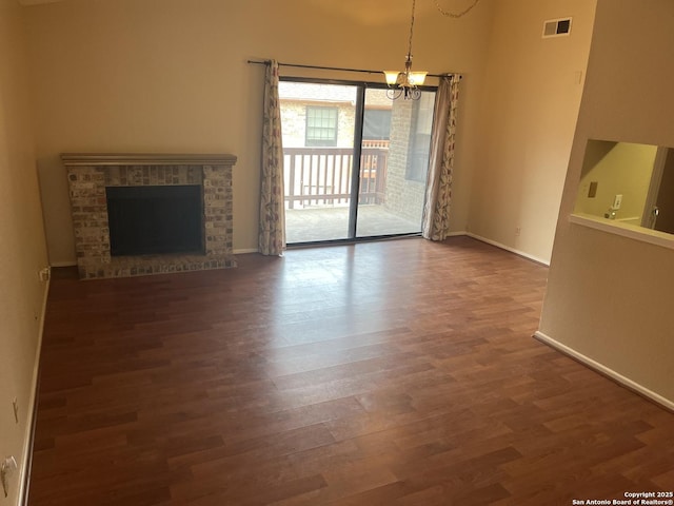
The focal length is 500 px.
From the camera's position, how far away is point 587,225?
365cm

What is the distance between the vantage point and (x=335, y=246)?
6.39 meters

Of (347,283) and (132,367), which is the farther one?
(347,283)

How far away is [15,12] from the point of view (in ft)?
12.7

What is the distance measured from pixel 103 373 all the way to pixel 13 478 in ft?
4.01

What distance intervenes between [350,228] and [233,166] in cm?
182

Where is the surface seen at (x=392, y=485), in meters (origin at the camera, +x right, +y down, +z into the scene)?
(0.27, 1.13, 2.44)

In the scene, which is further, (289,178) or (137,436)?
(289,178)

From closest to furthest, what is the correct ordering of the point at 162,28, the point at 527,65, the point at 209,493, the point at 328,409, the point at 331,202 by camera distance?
the point at 209,493
the point at 328,409
the point at 162,28
the point at 527,65
the point at 331,202

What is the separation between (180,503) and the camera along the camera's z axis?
2256 mm

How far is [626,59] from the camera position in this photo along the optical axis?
3.27 meters

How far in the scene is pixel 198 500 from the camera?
2.28m

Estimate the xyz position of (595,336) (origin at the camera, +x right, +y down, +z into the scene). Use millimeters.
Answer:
(1895, 614, 3676)

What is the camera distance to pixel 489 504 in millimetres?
2354

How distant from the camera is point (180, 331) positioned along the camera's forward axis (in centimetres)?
390

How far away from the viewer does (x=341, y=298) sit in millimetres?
4703

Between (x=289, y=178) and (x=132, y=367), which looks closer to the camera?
(x=132, y=367)

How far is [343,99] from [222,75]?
5.18 ft

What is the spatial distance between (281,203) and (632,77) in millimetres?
3588

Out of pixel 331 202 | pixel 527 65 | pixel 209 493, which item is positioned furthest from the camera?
pixel 331 202

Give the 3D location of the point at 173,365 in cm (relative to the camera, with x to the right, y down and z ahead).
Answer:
(-111, 76, 340)

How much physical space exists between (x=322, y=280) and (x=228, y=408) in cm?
233

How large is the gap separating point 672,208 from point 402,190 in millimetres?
3471
